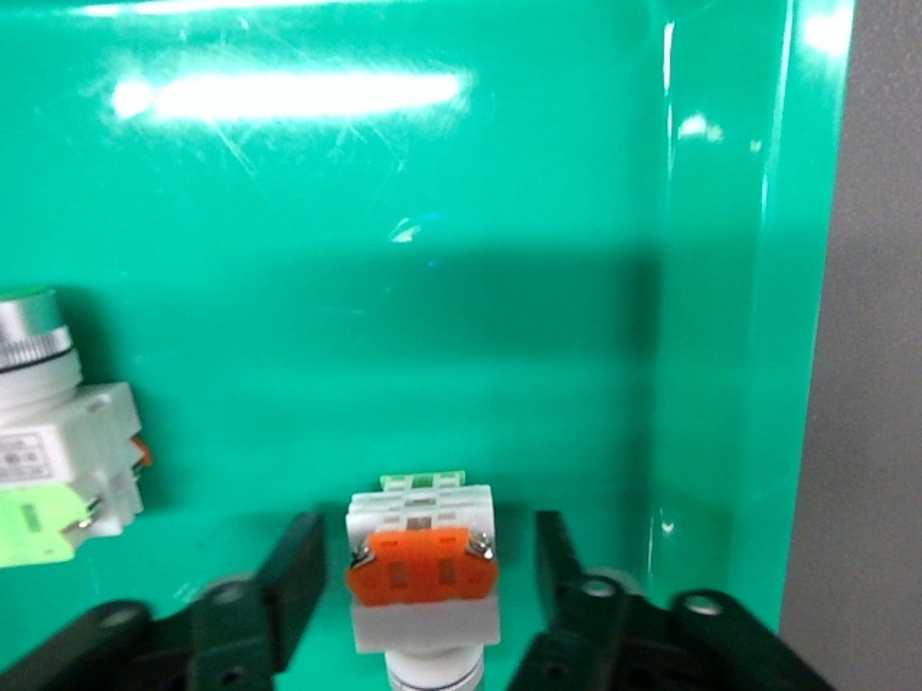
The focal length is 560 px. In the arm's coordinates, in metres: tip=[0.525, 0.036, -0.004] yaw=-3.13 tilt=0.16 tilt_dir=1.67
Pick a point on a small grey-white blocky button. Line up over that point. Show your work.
Small grey-white blocky button: at (421, 577)
Where the gripper would land: (430, 562)
Error right in the picture ≈ -0.001 m
Error up in the picture ≈ 0.014 m, ignoring height (the point only appears below the landing spot because of the viewpoint)
Picture right, in the arm's axes = (cos(yaw), sin(yaw)) = (cos(-3.13), sin(-3.13)) = (-1.000, -0.012)
Picture up, in the arm's axes = (-sin(yaw), cos(yaw)) = (0.012, -1.000)
Move = error right × picture right + error up × picture up = -0.001 × (-1.000, -0.012) + 0.014 × (0.012, -1.000) = (0.001, -0.014) m
New position = tip + move = (0.525, 0.036) + (0.001, -0.014) = (0.526, 0.022) m
Distance to move = √(0.001² + (-0.014)²) = 0.014 m
Lined up before the move (within 0.02 m)? 0.014 < 0.02, so yes
